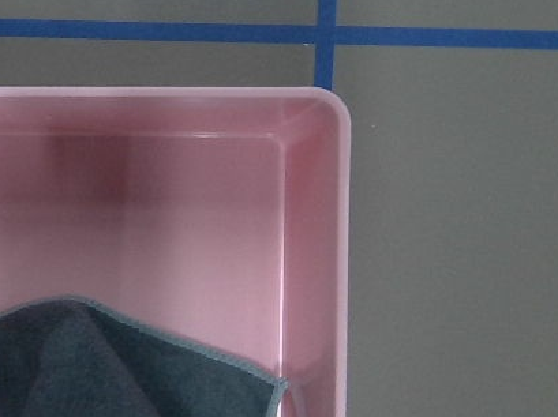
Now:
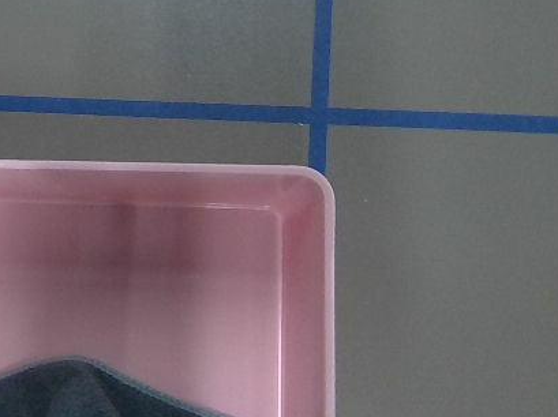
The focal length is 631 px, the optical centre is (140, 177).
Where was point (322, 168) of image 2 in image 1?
[328, 92]
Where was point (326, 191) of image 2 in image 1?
[342, 116]
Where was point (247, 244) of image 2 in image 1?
[248, 175]
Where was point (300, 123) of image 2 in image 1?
[305, 43]
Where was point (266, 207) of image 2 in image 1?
[269, 135]
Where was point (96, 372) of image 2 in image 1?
[90, 312]
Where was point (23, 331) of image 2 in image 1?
[13, 271]
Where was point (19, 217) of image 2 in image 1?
[4, 151]
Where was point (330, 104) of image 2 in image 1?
[338, 22]
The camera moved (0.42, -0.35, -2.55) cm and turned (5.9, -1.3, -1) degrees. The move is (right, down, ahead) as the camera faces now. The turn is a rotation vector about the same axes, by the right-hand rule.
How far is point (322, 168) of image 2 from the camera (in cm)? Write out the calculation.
Match in image 1: (328, 92)
Lens distortion: small
Without the rotation = (328, 92) rotated by (-5.9, 1.3, 1) degrees = (343, 161)
Shift in x = 343 − 322 = 21 px
Pixels from centre = 343 − 140 = 203 px
Depth = (focal length × move right − pixels from centre × move ahead) / shift = (631 × 0.42 − 203 × (-2.55)) / 21 = (265.02 − (-517.65)) / 21 = 782.67 / 21 = 37.3 cm
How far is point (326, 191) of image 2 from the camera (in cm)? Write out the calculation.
Match in image 1: (342, 116)
Lens distortion: small
Without the rotation = (342, 116) rotated by (-5.9, 1.3, 1) degrees = (357, 185)
Shift in x = 357 − 326 = 31 px
Pixels from centre = 357 − 140 = 217 px
Depth = (focal length × move right − pixels from centre × move ahead) / shift = (631 × 0.42 − 217 × (-2.55)) / 31 = (265.02 − (-553.35)) / 31 = 818.37 / 31 = 26.4 cm
